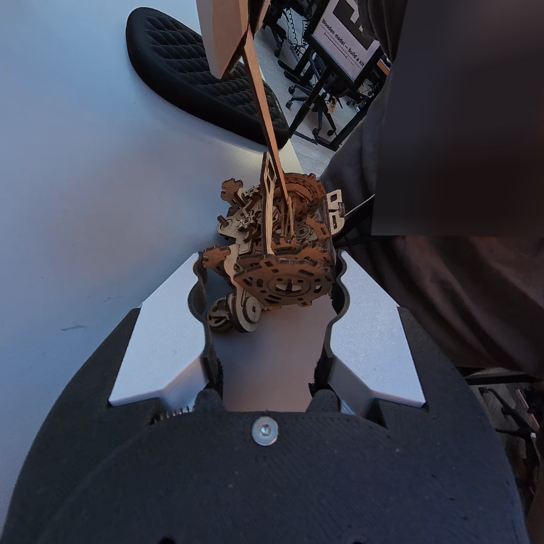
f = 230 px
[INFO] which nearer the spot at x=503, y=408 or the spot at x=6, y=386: The spot at x=6, y=386.
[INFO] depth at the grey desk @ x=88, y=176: 14.0 centimetres.
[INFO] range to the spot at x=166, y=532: 3.8 centimetres.
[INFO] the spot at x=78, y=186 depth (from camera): 13.4 centimetres.
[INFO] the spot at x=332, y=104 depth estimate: 267.0 centimetres.
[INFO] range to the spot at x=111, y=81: 18.2 centimetres.
